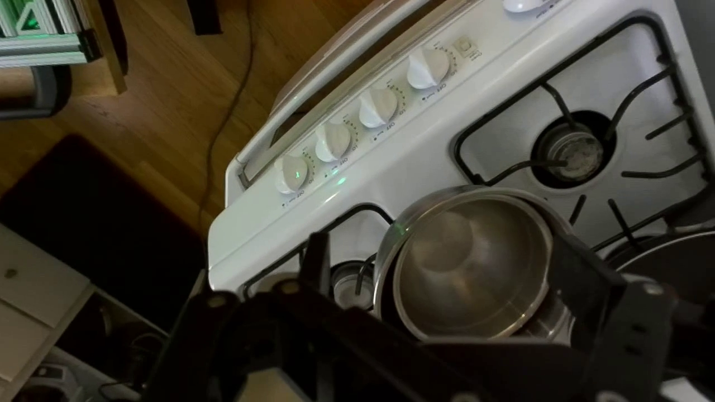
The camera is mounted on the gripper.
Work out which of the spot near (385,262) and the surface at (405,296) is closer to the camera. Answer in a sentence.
The nearer to the camera, of the spot near (385,262) and the surface at (405,296), is the spot near (385,262).
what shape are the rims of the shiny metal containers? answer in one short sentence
their rims are round.
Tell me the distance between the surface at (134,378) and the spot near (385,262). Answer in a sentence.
Measured point to point, the surface at (134,378) and the spot near (385,262) are 1.80 m apart.
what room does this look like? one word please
kitchen
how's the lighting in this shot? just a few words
dim, with dark shadowy areas
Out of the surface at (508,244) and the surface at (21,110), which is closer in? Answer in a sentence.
From the camera's viewpoint, the closer of the surface at (508,244) and the surface at (21,110) is the surface at (508,244).
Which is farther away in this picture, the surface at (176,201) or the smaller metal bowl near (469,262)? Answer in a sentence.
Given the surface at (176,201) and the smaller metal bowl near (469,262), the farther one from the lens is the surface at (176,201).
